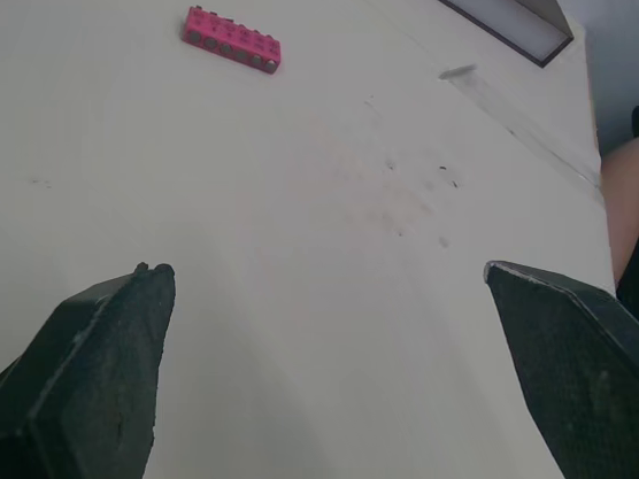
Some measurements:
[request] Depth to the spot at <239, 308>, please. Measure in millimeters. Roughly is fine. Format: JSON
[reply] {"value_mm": 142}
[request] What's the distance to the spot at <513, 315> from the camera position in millimeters? Roughly is fine. Format: JSON
[reply] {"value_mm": 94}
[request] The spot at <536, 272> and the spot at <298, 437>: which of them is farther from the lens? Format: JSON
[reply] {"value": "spot at <298, 437>"}
[request] Give me the depth of the spot at <285, 355>. Measure in millimeters. Roughly is fine. Format: JSON
[reply] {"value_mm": 142}
[request] Less than 240 mm between the lens and the spot at <444, 16>? Format: JSON
[reply] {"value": false}
[request] Compute the depth of the spot at <564, 176> in camera coordinates. Measure in millimeters. Roughly is fine. Format: JSON
[reply] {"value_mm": 341}
